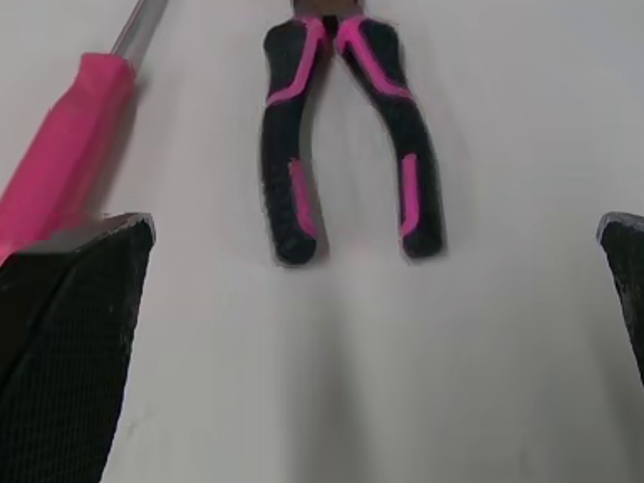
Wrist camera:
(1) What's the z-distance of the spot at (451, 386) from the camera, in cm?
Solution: about 18.4 cm
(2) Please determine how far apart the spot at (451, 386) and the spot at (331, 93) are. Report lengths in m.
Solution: about 0.112 m
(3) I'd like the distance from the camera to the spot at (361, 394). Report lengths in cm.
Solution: about 18.2 cm
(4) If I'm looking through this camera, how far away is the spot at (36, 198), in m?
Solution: about 0.189 m
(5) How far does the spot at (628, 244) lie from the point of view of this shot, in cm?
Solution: about 9.6 cm
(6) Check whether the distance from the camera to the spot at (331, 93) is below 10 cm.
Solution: no
